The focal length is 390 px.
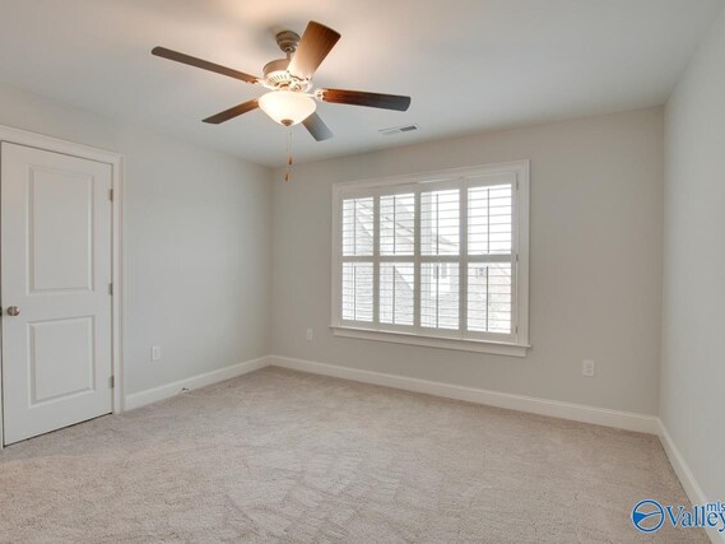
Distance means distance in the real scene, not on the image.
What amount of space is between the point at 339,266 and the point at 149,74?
257cm

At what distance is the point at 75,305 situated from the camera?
3036 millimetres

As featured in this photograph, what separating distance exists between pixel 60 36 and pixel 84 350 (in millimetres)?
2257

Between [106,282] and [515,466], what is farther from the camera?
[106,282]

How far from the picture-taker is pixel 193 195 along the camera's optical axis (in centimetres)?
394

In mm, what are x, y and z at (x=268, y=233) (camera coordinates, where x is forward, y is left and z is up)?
(4927, 1192, 481)

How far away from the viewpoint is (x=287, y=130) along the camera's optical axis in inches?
140

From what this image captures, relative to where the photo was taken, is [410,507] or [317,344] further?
[317,344]

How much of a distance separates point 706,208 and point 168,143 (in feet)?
13.3

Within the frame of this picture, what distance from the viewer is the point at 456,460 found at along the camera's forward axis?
2.62 metres

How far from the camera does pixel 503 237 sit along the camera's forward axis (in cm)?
357

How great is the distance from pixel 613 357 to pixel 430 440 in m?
1.62

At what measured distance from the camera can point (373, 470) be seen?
8.11 ft

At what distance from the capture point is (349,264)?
14.5 ft

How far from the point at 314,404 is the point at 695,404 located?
8.84 feet

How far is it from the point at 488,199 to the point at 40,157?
141 inches

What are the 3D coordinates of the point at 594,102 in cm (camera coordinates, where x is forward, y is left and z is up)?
(299, -171, 125)

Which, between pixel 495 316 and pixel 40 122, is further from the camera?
pixel 495 316

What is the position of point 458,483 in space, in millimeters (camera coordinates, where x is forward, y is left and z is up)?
(2349, -559, -1246)

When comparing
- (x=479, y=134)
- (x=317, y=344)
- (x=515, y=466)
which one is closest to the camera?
(x=515, y=466)

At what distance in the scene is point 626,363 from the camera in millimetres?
3169

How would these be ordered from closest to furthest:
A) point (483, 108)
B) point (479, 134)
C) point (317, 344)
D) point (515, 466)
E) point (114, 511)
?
point (114, 511) → point (515, 466) → point (483, 108) → point (479, 134) → point (317, 344)

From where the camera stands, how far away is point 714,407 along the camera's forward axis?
195cm
